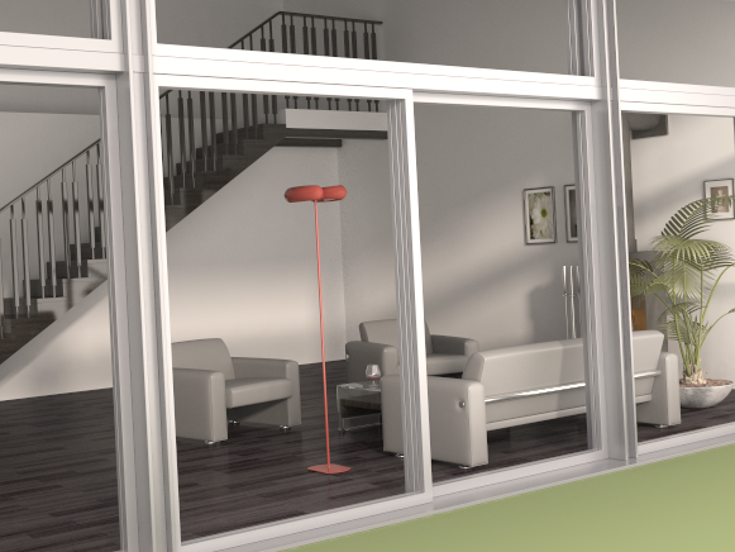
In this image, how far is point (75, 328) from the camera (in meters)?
11.9

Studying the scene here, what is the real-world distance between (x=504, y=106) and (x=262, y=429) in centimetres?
353

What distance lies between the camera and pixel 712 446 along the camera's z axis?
738cm

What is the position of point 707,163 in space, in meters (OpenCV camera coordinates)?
(3.00, -1.00, 10.21)

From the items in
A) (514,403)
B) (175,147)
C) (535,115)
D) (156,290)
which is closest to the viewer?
(156,290)

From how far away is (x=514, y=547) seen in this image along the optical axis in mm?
5171

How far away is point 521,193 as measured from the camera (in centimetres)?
1190

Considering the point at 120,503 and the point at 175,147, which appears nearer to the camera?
the point at 120,503

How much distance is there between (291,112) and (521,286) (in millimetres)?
3202

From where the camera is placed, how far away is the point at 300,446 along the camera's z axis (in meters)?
8.01

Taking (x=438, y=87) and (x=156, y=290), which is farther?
(x=438, y=87)

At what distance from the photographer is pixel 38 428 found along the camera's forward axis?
30.6 ft

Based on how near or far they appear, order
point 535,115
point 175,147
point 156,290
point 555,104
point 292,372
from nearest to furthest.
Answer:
point 156,290, point 555,104, point 292,372, point 535,115, point 175,147

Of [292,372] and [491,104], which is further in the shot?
[292,372]

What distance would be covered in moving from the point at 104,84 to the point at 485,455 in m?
3.40

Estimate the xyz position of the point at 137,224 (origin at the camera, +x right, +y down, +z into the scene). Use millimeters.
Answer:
(-1013, -226, 4868)

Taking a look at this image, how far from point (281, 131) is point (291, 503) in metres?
6.92

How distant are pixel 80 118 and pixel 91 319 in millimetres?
2197

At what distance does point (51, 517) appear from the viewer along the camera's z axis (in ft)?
19.8

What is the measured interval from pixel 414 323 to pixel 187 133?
24.5 feet

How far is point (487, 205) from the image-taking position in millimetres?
12284

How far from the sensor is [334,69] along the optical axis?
18.5 feet

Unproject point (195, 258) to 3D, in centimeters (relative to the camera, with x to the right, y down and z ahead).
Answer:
(-199, -20, 1288)
